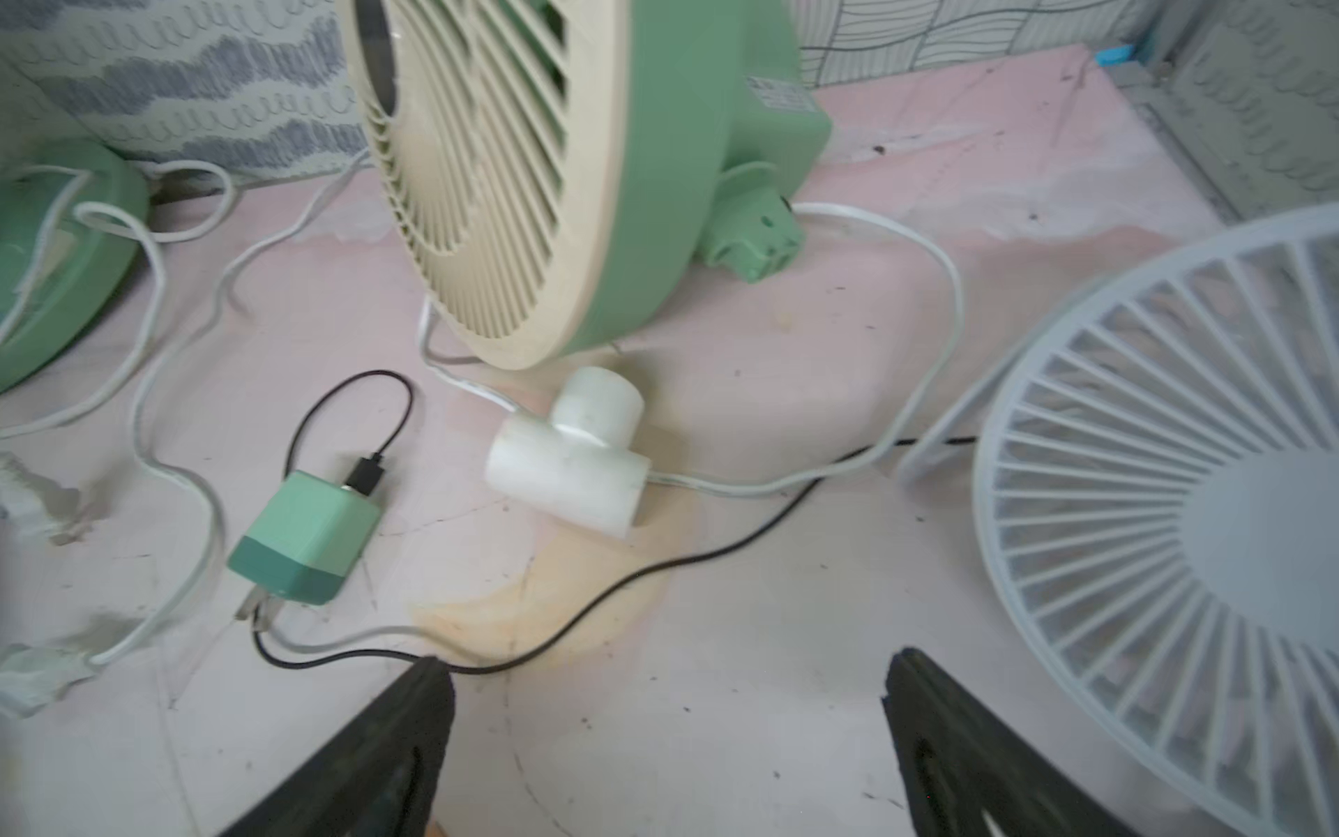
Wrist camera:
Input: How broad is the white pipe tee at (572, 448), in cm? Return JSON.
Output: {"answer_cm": 5.9}
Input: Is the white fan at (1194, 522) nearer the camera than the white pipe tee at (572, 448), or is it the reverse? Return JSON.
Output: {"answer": "white fan"}
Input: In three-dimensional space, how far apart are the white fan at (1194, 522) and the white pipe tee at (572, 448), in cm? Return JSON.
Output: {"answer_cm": 18.1}
